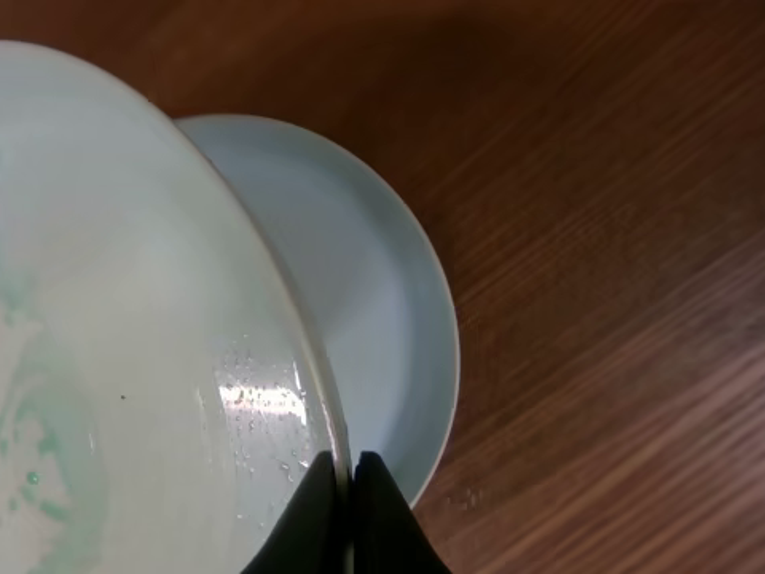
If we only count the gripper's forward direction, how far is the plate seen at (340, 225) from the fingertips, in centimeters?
Something like 12.1 cm.
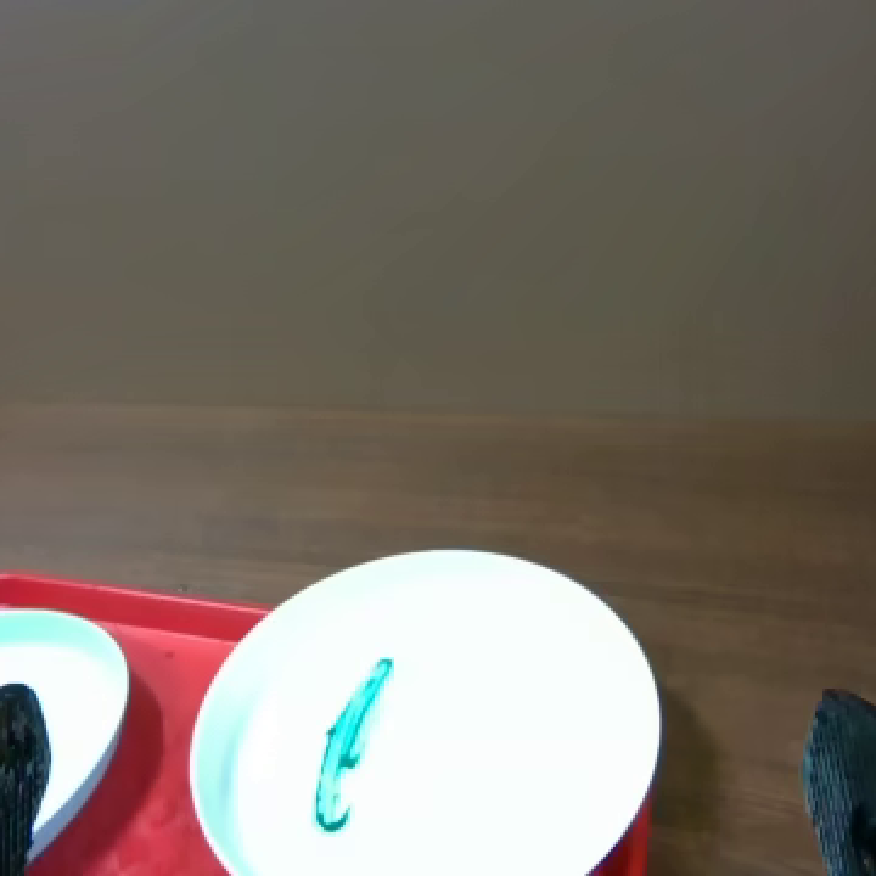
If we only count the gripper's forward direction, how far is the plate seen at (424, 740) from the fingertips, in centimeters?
Something like 17.0 cm.
